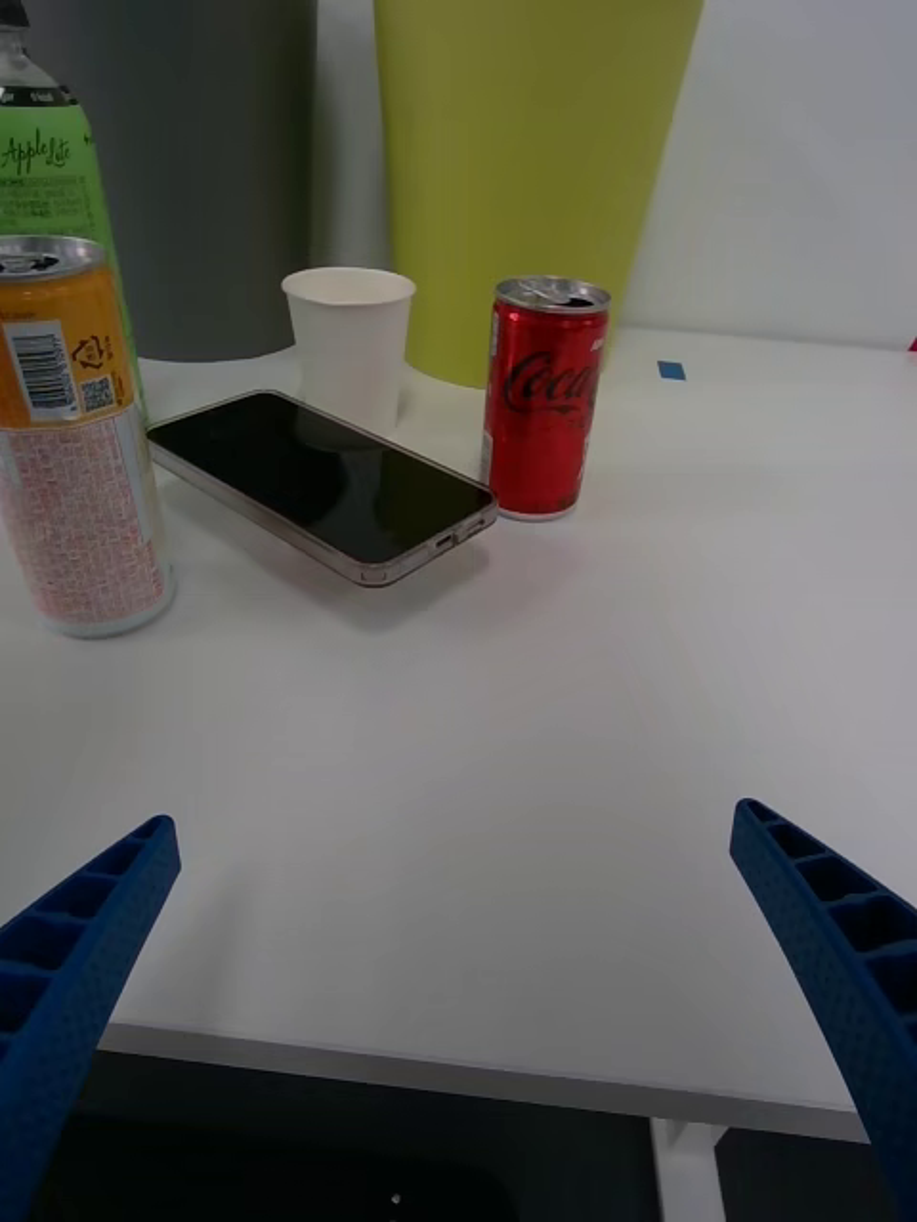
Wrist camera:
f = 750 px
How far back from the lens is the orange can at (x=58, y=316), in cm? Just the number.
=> 21.6
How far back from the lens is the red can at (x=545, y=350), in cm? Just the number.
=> 32.1
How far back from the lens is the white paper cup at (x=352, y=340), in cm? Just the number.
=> 39.0
